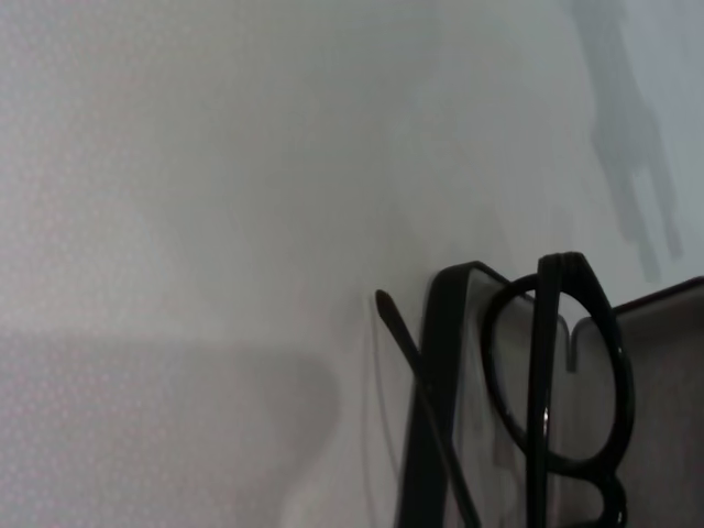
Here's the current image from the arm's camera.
further back: the spot at pixel (507, 51) or the spot at pixel (568, 496): the spot at pixel (507, 51)
depth at the spot at pixel (457, 173): 22.3 cm
depth of the spot at pixel (388, 245): 19.4 cm
depth to the spot at pixel (322, 153): 17.9 cm
camera range to the spot at pixel (590, 218): 28.9 cm
the spot at pixel (3, 256) depth estimate: 11.8 cm
